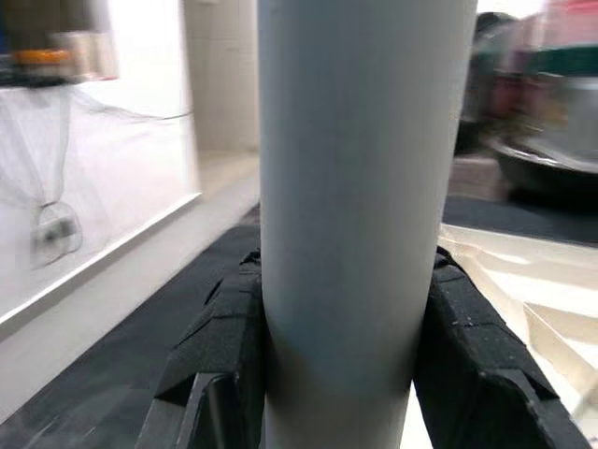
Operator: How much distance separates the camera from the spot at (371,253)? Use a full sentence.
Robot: The camera sees the spot at (371,253) at a depth of 61 mm.
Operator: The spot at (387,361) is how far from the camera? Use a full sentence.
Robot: The distance from the camera to the spot at (387,361) is 71 mm.
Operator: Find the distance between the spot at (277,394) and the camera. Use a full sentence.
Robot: As far as I can tell, the spot at (277,394) is 78 mm from the camera.
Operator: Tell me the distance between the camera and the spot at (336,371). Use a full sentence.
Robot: Seen from the camera, the spot at (336,371) lies at a depth of 70 mm.
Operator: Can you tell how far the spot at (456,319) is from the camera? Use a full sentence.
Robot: In camera coordinates, the spot at (456,319) has a depth of 67 mm.
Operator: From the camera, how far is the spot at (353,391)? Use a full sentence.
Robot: The range from the camera to the spot at (353,391) is 72 mm.
